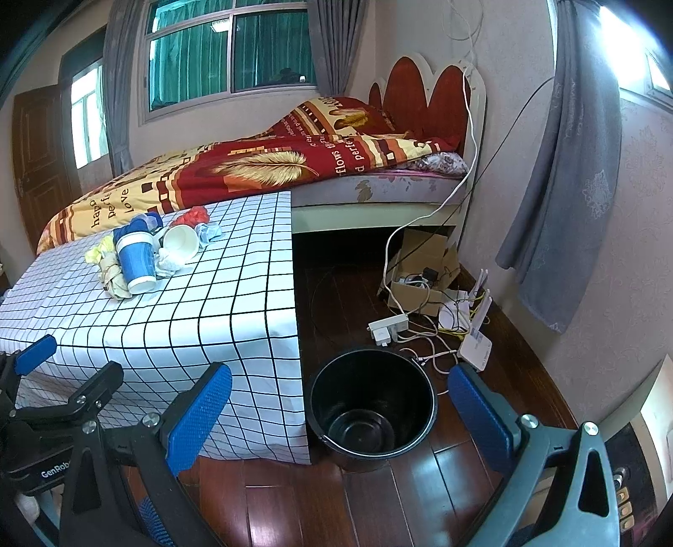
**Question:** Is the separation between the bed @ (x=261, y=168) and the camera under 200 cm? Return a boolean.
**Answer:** true

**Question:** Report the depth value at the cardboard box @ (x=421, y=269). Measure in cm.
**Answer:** ~110.0 cm

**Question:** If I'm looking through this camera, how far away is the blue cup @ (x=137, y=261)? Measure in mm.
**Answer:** ~312 mm

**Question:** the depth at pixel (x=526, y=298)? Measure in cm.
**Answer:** ~53.2 cm

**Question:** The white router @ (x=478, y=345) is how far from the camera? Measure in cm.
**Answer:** ~77.4 cm

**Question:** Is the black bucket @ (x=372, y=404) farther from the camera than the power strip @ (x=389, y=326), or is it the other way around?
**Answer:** the power strip

